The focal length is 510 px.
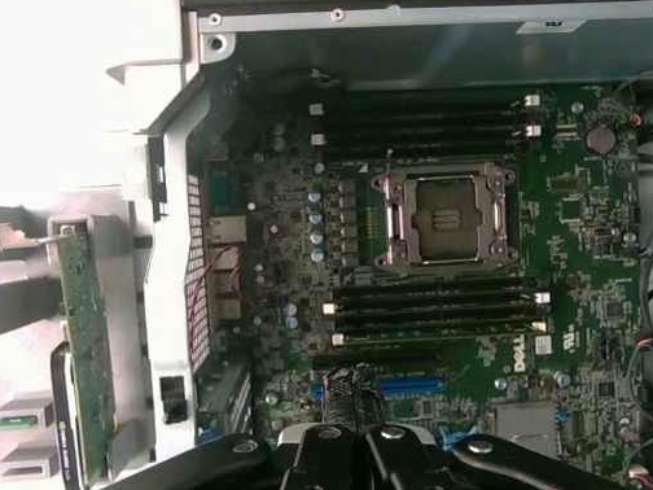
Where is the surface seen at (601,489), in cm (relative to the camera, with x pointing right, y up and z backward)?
(4.7, -4.2, -8.7)

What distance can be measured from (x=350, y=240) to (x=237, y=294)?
8.5 cm

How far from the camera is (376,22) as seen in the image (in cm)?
20.8

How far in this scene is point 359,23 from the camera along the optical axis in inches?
8.18

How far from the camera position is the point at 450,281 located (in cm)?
35.9

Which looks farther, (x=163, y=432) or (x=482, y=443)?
(x=163, y=432)

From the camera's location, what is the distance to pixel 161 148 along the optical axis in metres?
0.221

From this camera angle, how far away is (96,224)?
1.091 feet

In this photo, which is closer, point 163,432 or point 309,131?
point 163,432

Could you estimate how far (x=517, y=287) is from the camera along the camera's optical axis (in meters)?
0.361

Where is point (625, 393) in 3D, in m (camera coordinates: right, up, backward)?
(0.219, -0.109, -0.371)

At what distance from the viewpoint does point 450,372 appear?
1.199ft

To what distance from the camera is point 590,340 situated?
36.8 cm

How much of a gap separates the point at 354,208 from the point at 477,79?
11.9cm

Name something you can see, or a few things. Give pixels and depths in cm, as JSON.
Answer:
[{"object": "motherboard", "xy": [562, 223], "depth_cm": 36.4}, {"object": "gpu", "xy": [84, 340], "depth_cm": 31.1}, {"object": "empty processor socket", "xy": [448, 218], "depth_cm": 35.7}]

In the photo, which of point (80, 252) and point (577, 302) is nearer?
point (80, 252)

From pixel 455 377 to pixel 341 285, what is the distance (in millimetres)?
106

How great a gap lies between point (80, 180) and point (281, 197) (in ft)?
0.490
